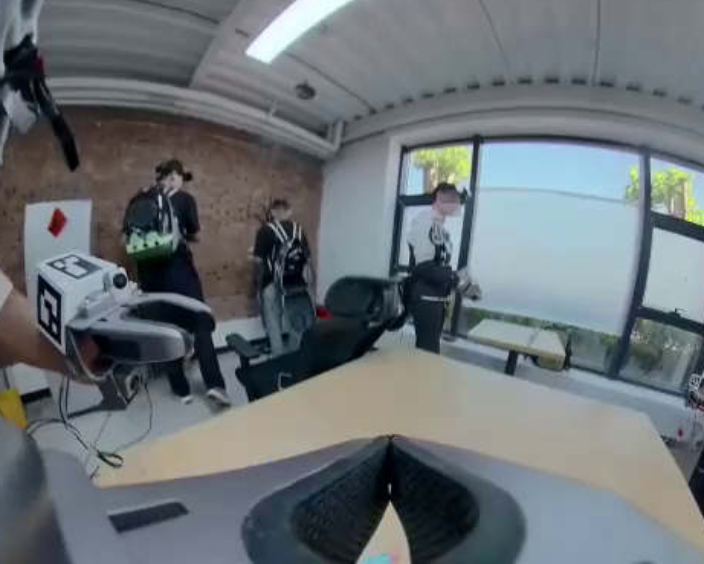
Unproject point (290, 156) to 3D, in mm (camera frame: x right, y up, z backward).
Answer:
(-760, 1518, -2725)

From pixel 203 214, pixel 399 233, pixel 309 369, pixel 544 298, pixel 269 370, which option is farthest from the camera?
pixel 399 233

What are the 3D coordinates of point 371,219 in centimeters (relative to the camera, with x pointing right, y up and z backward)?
(21.5, 72.2, -265.4)

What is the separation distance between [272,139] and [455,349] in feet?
9.85

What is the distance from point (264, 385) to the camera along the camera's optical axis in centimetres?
110.8

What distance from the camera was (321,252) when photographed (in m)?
3.17

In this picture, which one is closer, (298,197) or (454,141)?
(454,141)

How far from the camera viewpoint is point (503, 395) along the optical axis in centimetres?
55.6

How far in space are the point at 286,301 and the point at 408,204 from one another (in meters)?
1.73

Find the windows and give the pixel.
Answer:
[578,257]

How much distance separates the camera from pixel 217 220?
2255 millimetres

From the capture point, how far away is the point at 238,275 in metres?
2.48

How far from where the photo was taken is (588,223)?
4.816 ft

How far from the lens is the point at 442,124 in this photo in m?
2.05

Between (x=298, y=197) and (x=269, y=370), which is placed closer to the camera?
(x=269, y=370)

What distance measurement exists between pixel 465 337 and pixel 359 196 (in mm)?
2024

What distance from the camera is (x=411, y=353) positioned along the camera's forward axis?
875mm

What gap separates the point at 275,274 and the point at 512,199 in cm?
238.6
